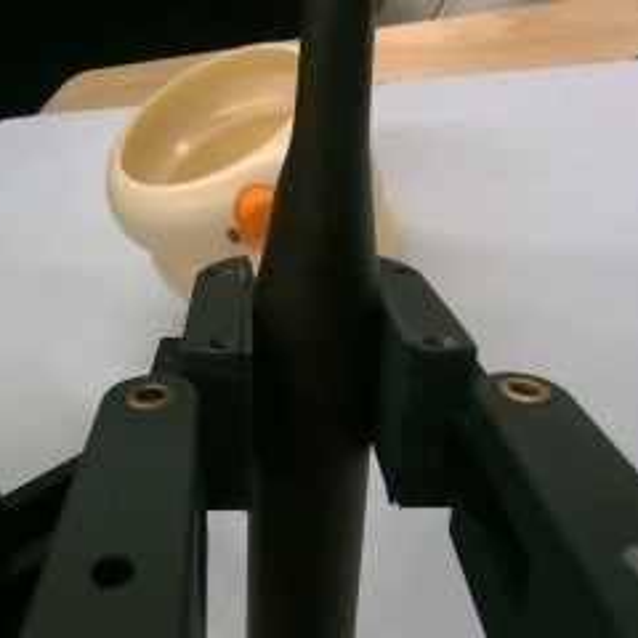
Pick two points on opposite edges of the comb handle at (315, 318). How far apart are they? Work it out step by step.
Physical span ≈ 1.9 cm
Edges: (253, 317), (378, 320)
Span in pixels = sqrt((378 - 253)^2 + (320 - 317)^2) = 125 px
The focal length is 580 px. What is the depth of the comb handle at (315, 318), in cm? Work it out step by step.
Distance from the camera = focal length * physical span / span in pixels = 580 * 1.9 / 125 = 8.8 cm
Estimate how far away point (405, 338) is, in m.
0.078
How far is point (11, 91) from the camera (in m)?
1.146
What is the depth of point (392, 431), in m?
0.084
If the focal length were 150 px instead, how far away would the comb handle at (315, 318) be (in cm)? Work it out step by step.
Distance from the camera = focal length * physical span / span in pixels = 150 * 1.9 / 125 = 2.3 cm
